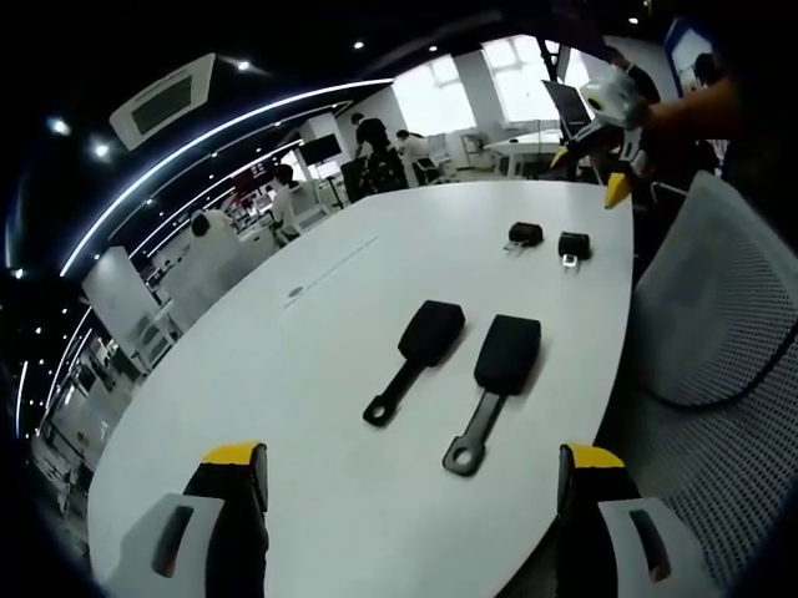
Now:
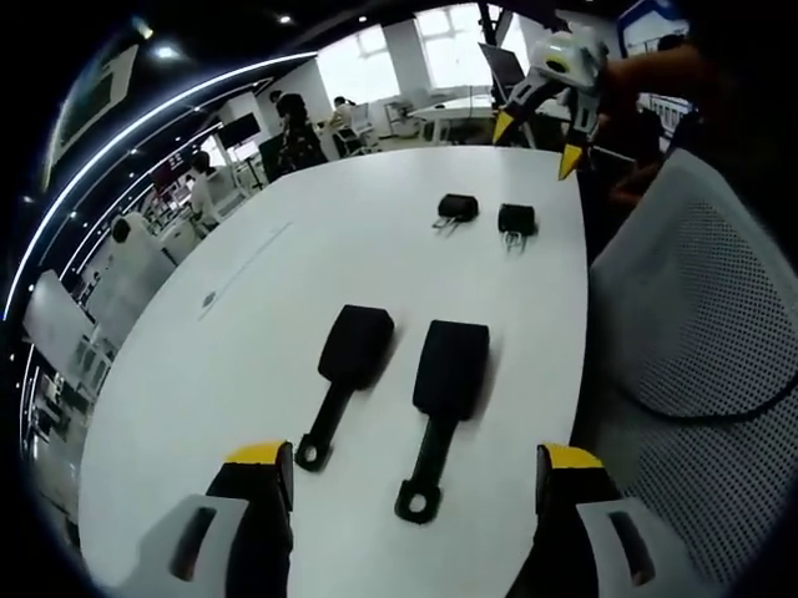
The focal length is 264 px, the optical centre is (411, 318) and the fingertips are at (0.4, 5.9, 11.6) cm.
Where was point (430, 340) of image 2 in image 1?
[493, 330]
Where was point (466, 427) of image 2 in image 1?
[515, 401]
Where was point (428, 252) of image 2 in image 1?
[498, 269]
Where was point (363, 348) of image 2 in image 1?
[437, 333]
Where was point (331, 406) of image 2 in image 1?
[403, 377]
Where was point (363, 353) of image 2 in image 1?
[437, 337]
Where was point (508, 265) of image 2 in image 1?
[564, 283]
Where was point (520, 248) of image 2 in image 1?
[575, 269]
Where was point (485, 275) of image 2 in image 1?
[544, 289]
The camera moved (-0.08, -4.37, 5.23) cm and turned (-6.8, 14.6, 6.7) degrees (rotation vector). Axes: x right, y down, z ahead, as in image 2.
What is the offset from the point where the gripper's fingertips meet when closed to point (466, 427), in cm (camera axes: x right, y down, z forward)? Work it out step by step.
Match in image 1: (515, 401)
Lens distortion: small
With the camera's turn undone = (515, 401) rotated by (6.8, -14.6, -6.7) degrees = (448, 356)
Parallax in y = 356 - 427 = -71 px
Pixels from centre = 356 - 318 = 38 px
Depth = (focal length × move down - pixels from centre × move ahead) / parallax = (264 × (-4.37) - 38 × 5.23) / (-71) = (-1153.68 - 198.74) / (-71) = -1352.42 / (-71) = 19.0 cm
Right of the camera ≈ 4.3 cm
Down from the camera ≈ 8.5 cm
From the fingertips = (right, down, depth) - fingertips = (4.3, 8.5, 19.0) - (0.4, 5.9, 11.6) = (3.9, 2.6, 7.4) cm
Between the fingers? no
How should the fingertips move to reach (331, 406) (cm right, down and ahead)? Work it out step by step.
Match in image 1: (403, 377)
Lens distortion: too large to triangulate
Depth by eye ≈ 21.1 cm
Right of the camera ≈ -6.9 cm
Down from the camera ≈ 7.6 cm
From the fingertips = (right, down, depth) - fingertips = (-6.9, 7.6, 21.1) - (0.4, 5.9, 11.6) = (-7.3, 1.7, 9.5) cm
Between the fingers? no
